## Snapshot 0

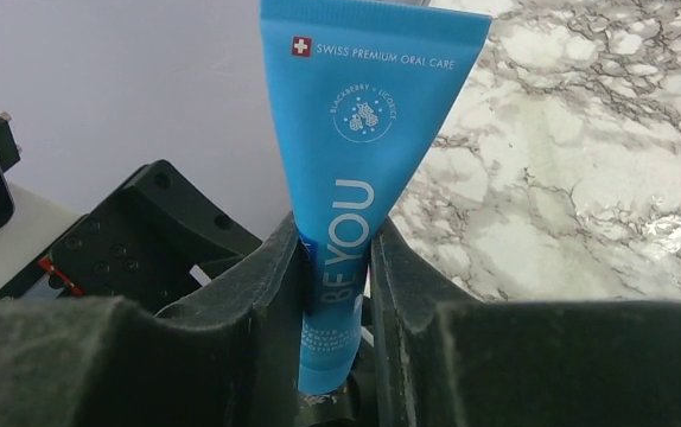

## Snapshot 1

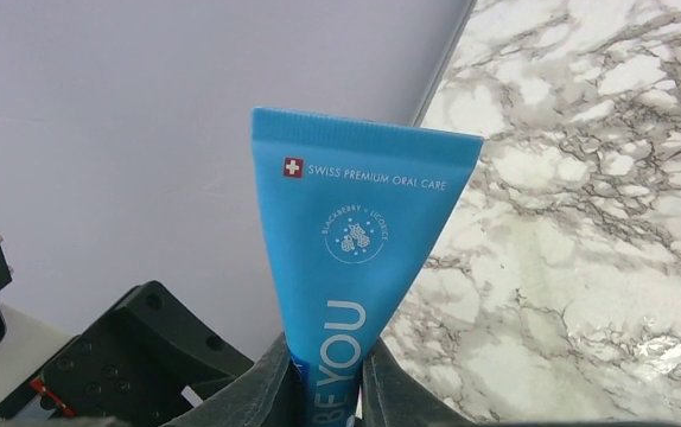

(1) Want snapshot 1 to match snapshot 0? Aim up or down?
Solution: Down
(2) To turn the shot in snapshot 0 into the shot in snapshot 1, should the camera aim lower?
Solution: No
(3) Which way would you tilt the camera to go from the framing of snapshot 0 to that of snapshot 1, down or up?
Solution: Up
